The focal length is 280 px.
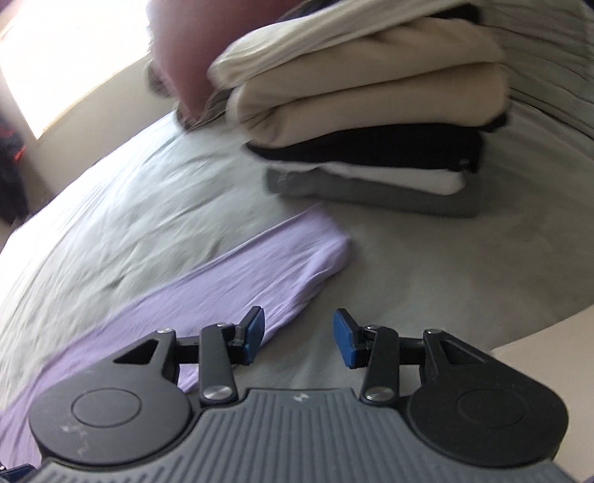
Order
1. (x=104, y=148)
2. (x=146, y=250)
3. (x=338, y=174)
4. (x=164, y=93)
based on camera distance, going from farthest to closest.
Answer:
(x=104, y=148) > (x=164, y=93) > (x=146, y=250) > (x=338, y=174)

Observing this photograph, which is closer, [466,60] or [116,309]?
[466,60]

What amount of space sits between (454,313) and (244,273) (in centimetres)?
16.4

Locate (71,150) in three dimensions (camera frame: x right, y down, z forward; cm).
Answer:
(-202.1, -85.1, 171.0)

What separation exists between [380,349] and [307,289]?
11.9cm

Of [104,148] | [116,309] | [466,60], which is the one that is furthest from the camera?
[104,148]

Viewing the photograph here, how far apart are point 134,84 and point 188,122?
1757 mm

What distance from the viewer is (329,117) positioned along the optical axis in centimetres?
16.8

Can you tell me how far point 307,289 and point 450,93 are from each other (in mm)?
158

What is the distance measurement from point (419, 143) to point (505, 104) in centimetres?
6.3

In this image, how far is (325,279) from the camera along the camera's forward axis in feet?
0.65

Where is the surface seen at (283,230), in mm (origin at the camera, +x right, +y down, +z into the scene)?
(-14, -15, 250)

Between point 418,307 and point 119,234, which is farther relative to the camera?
point 119,234

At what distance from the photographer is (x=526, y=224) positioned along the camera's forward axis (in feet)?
0.53

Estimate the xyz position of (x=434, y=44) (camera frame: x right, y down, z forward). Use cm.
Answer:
(6.7, -10.0, 9.7)

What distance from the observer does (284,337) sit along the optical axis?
0.18 metres

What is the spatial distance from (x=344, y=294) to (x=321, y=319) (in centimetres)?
2.3

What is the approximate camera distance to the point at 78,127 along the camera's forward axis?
164.4cm

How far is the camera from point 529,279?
0.444 ft

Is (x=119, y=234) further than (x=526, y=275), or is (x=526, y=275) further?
(x=119, y=234)

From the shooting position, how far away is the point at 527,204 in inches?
6.75

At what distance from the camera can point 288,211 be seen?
0.869ft

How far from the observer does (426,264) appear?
0.586 ft
